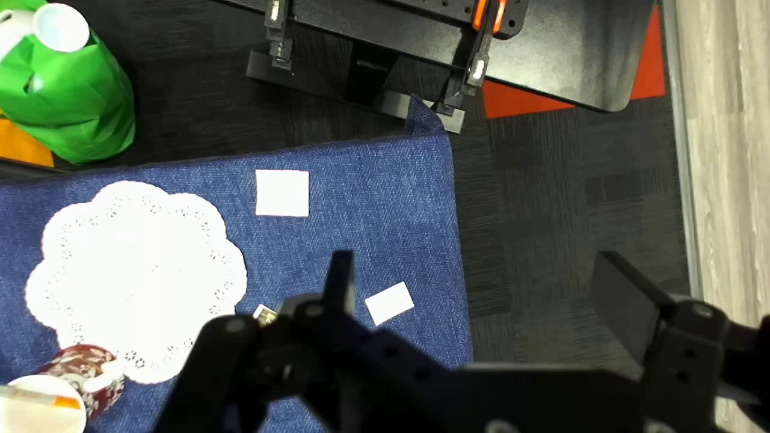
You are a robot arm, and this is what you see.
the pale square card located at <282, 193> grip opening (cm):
6.5
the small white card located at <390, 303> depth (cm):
58.8
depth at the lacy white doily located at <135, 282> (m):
0.539
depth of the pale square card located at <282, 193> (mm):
557
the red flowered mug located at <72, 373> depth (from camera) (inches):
18.8
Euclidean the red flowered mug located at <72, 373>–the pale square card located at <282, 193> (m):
0.298
